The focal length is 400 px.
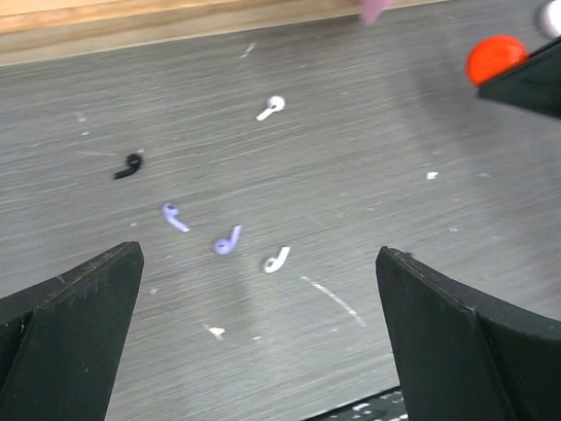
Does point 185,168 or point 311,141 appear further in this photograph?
point 311,141

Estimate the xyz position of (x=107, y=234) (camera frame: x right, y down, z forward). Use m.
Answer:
(-0.161, 0.022, 0.368)

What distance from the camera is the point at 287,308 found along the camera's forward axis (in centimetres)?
38.9

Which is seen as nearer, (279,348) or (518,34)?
(279,348)

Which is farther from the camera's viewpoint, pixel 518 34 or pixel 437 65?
pixel 518 34

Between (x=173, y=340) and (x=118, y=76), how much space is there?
10.37 inches

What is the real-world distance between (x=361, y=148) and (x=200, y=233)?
7.57 inches

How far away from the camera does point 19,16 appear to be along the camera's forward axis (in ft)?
1.101

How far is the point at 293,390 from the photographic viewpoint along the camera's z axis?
0.377 metres

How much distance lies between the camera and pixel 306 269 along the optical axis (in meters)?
0.399

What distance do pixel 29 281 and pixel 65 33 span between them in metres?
0.228

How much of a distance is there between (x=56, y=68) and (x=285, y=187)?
0.844ft

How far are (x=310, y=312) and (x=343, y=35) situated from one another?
0.306 m

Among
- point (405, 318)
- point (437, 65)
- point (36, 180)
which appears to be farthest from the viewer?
point (437, 65)

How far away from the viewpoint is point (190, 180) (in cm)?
39.3

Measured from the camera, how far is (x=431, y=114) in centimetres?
45.8

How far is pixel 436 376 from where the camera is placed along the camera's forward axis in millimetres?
100

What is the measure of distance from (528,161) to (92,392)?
509mm

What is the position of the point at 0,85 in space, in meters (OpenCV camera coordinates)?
(-0.270, -0.120, 0.372)

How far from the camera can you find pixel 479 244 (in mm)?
441

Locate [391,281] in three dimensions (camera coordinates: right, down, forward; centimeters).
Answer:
(3.6, 2.3, 13.4)

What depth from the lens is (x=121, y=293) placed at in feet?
0.414

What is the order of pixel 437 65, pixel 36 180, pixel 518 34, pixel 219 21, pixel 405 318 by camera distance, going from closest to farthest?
pixel 405 318, pixel 36 180, pixel 219 21, pixel 437 65, pixel 518 34
